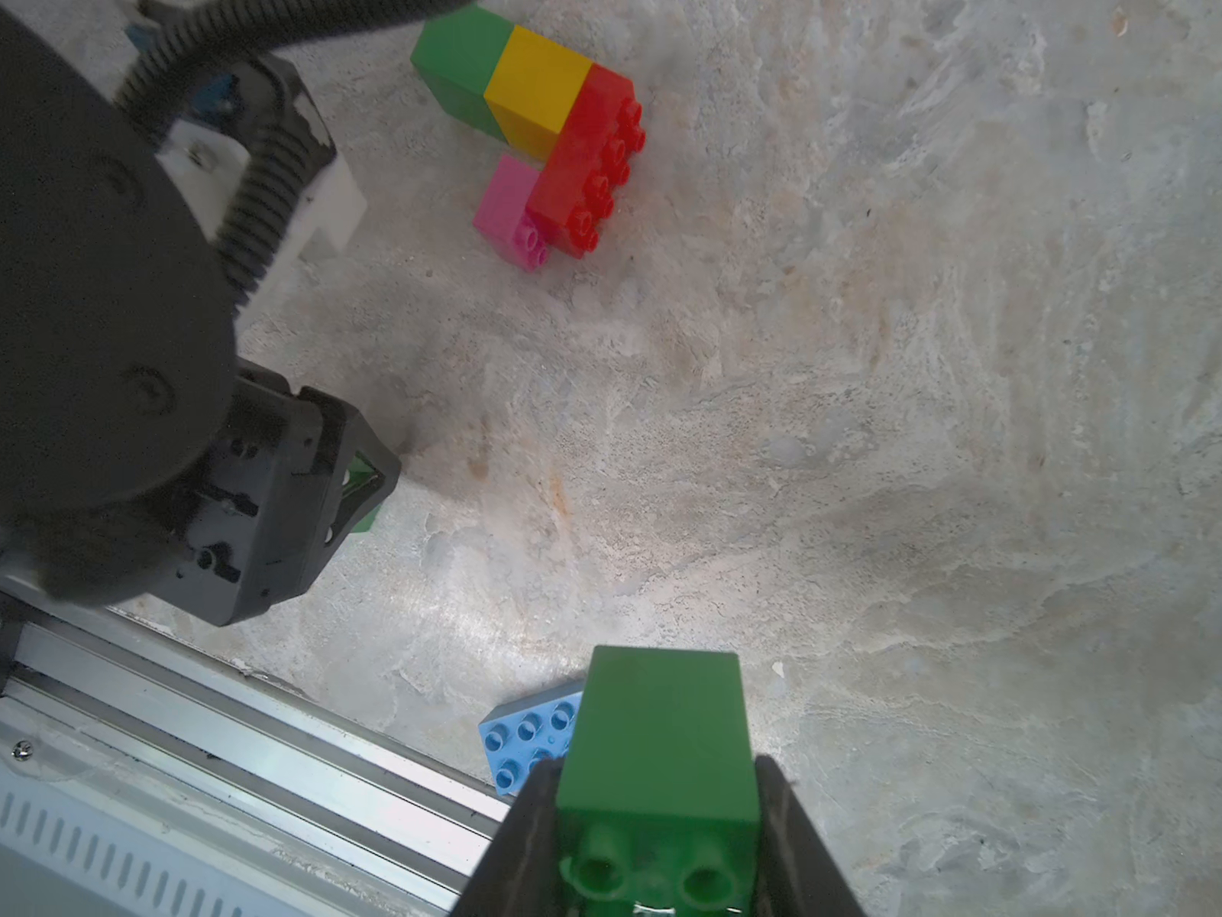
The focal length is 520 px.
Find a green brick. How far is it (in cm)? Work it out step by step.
Pixel: (654, 797)
Endpoints: (560, 781), (754, 781)
Span in pixels = 754 - 560 = 194 px
Physical span ≈ 3.0 cm
Distance from the camera = focal length × physical span / span in pixels = 520 × 3.0 / 194 = 8.0 cm
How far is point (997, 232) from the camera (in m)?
0.233
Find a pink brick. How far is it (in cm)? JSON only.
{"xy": [502, 221], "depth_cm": 22.6}
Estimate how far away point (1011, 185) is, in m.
0.233
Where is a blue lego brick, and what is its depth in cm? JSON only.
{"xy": [528, 727], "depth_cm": 23.6}
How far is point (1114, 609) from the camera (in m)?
0.226
